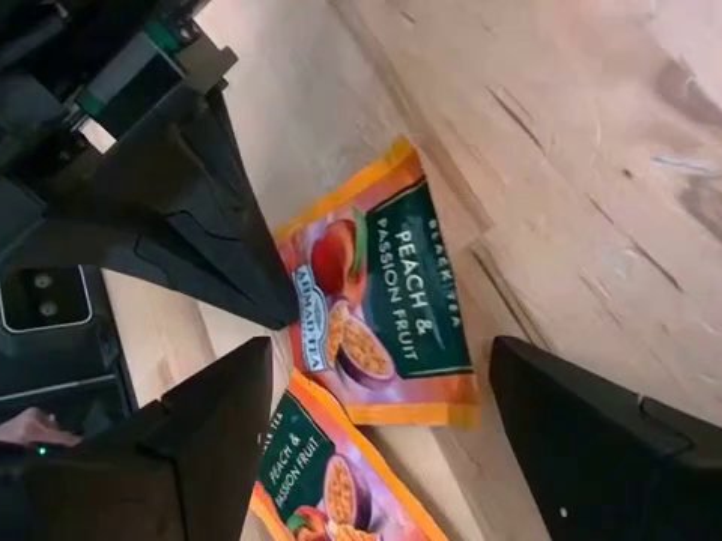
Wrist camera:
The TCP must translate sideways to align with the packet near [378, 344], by 0.2 cm to the left.
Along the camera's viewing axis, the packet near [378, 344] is 13.4 cm out.
